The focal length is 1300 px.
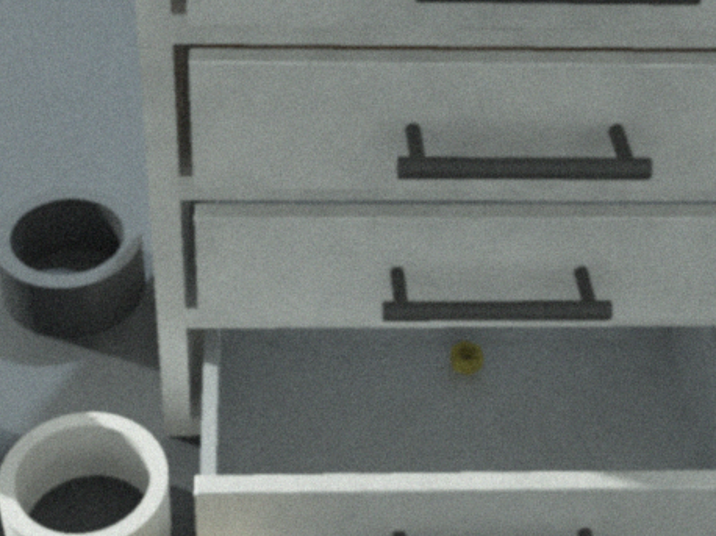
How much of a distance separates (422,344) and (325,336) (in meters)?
0.064

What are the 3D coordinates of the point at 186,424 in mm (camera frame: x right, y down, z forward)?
(-106, 97, 800)

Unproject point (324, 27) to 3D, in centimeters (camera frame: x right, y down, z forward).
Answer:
(-1.5, -11.0, 59.3)

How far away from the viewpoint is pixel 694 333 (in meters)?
0.818

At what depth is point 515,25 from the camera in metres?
0.598

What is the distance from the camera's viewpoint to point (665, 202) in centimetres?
81.7

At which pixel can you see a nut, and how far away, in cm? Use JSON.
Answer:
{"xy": [469, 352], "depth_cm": 84.1}

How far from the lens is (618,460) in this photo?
0.790 meters

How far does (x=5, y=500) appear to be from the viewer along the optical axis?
27.82 inches

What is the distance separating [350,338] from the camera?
2.779ft

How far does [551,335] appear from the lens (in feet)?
2.812

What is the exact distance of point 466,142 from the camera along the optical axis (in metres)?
0.644

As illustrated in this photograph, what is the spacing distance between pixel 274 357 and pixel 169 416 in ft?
0.267
